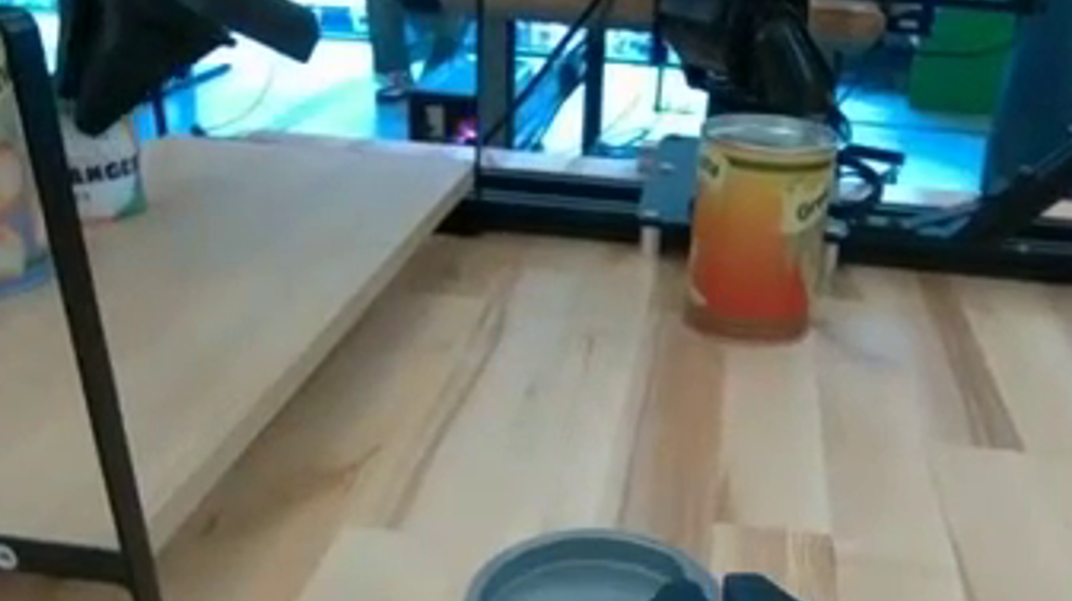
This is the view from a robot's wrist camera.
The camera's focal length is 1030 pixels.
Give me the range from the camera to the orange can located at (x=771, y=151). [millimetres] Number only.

476

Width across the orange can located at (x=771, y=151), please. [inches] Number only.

2.5

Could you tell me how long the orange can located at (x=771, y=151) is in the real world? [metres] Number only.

0.106

